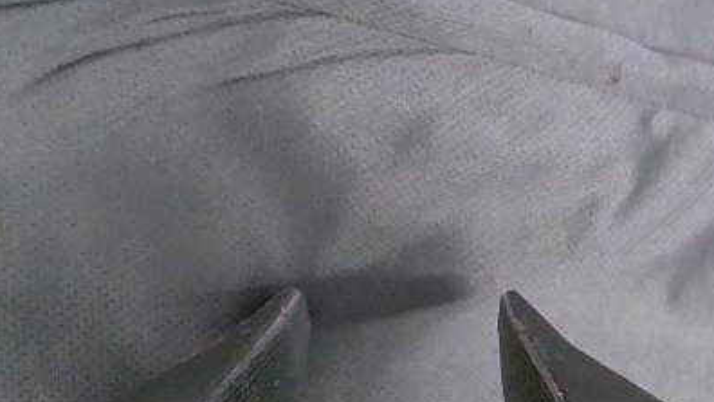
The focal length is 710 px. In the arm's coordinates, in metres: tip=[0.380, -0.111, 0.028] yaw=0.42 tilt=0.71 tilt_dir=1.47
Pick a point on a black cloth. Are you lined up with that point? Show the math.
Black cloth: pixel (478, 47)
Where the gripper would land if it went straight down: (382, 290)
Error right in the picture ≈ 0.022 m
Error up in the picture ≈ 0.052 m
Picture right, in the arm's axes = (cos(yaw), sin(yaw)) = (cos(0.42), sin(0.42)) = (0.913, 0.408)
Picture up, in the arm's axes = (-sin(yaw), cos(yaw)) = (-0.408, 0.913)
Move = error right × picture right + error up × picture up = 0.022 × (0.913, 0.408) + 0.052 × (-0.408, 0.913) = (-0.001, 0.056) m
New position = tip + move = (0.380, -0.111) + (-0.001, 0.056) = (0.379, -0.055) m
Distance to move = √((-0.001)² + 0.056²) = 0.056 m
Lined up (within 0.02 m)? 0.056 ≥ 0.02, so no
